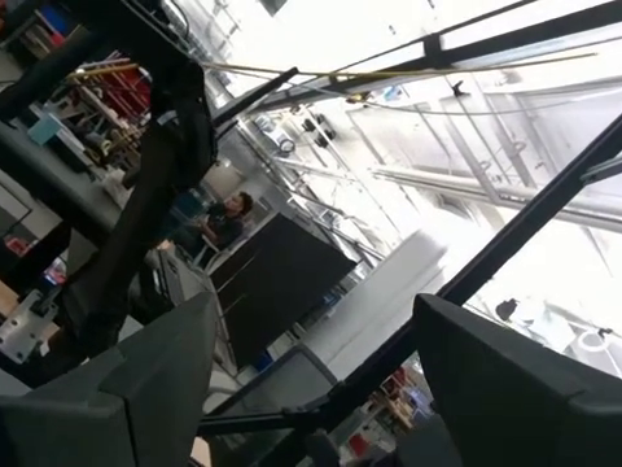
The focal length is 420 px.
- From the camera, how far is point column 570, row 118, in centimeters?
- It's 276 cm away.
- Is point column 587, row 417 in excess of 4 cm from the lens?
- yes
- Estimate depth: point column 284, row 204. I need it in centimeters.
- Its depth is about 527 cm.
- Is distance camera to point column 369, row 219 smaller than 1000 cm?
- yes
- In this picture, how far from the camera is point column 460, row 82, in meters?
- 3.27 m from the camera.
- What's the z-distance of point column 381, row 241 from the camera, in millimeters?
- Somewhere near 5150 mm.
